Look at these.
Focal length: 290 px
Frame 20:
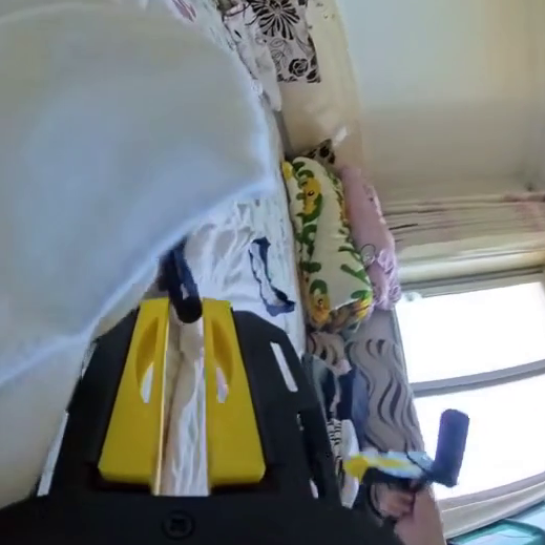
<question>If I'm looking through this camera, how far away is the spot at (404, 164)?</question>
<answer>3.25 meters</answer>
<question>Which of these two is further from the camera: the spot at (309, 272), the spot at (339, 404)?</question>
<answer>the spot at (309, 272)</answer>
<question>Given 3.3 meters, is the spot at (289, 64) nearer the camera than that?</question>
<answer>yep</answer>
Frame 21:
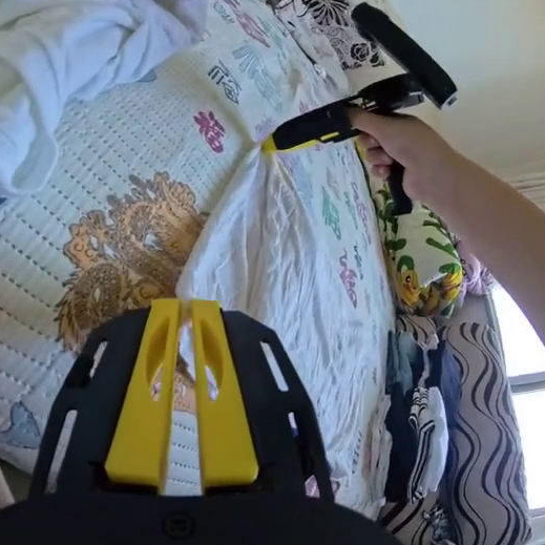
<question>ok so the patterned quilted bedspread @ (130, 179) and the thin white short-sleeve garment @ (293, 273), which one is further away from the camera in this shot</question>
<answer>the thin white short-sleeve garment</answer>
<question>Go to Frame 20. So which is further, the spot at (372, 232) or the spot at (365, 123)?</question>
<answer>the spot at (365, 123)</answer>
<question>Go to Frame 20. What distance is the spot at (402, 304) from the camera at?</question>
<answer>2.99 meters</answer>
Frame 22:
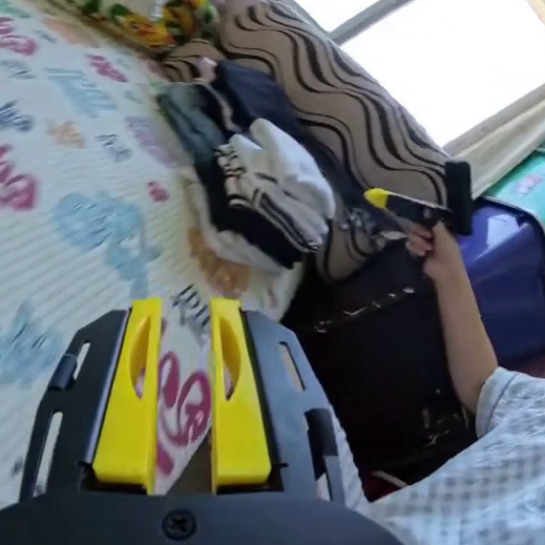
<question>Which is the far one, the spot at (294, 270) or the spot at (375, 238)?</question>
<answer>the spot at (375, 238)</answer>
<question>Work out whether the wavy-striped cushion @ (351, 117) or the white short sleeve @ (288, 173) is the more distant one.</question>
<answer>the wavy-striped cushion</answer>
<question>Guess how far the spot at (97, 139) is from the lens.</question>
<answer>0.59 meters</answer>
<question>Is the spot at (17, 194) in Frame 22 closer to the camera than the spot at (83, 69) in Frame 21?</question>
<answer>nope</answer>
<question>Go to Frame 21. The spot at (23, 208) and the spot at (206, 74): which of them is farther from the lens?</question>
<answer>the spot at (206, 74)</answer>
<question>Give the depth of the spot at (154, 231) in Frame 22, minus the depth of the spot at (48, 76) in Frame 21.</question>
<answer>0.50 meters</answer>
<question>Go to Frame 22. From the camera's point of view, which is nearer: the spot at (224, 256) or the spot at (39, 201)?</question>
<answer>the spot at (39, 201)</answer>
